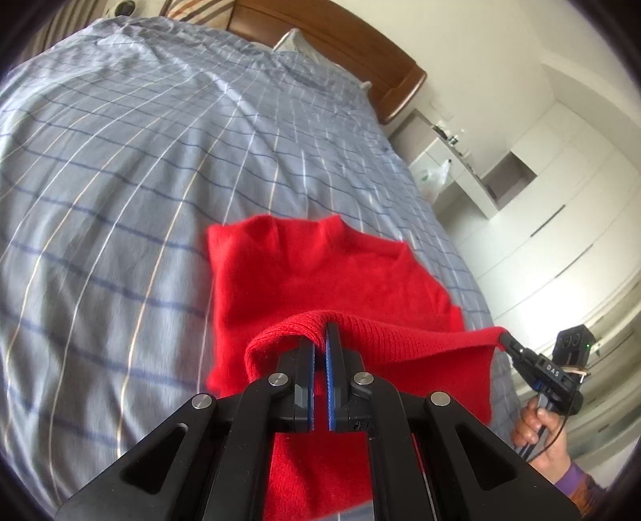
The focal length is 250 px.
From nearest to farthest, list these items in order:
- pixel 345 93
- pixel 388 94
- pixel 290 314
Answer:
pixel 290 314 < pixel 345 93 < pixel 388 94

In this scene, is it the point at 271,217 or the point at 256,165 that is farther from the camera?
the point at 256,165

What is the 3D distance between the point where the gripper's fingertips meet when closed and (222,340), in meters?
0.060

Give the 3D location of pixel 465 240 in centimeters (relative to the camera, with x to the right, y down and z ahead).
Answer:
(148.6, -25.6, 216.9)

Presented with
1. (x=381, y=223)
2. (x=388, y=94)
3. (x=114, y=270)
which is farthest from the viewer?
(x=388, y=94)

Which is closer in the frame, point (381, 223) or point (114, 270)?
point (114, 270)

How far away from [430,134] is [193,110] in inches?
62.32

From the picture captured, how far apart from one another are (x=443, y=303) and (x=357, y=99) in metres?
1.190

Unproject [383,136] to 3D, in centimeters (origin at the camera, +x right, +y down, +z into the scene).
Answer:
(29.1, -57.7, 96.5)

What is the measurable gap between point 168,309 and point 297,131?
457 mm

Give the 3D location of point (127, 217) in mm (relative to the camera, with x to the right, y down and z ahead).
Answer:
(-152, -39, 153)

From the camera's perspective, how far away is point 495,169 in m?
2.022

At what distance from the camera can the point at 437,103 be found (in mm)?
1479

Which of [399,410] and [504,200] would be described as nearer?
[399,410]

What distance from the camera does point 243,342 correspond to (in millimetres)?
146

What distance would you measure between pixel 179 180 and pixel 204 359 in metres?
0.171

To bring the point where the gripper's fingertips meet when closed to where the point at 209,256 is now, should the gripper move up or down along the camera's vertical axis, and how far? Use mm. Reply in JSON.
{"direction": "up", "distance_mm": 43}

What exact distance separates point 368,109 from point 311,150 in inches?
38.51

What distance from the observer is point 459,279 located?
481mm

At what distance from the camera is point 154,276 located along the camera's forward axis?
147mm

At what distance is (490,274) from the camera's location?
6.135 ft

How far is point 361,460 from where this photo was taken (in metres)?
0.141

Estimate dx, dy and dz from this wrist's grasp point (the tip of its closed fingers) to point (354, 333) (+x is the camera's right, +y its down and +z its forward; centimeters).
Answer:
(2.1, 0.3, 0.6)

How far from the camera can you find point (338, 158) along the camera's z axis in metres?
0.475

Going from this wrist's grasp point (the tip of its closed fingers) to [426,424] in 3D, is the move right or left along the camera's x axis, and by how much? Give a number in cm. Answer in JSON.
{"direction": "right", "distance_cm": 3.4}

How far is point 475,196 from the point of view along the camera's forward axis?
5.639 feet

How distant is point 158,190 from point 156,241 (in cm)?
5.9
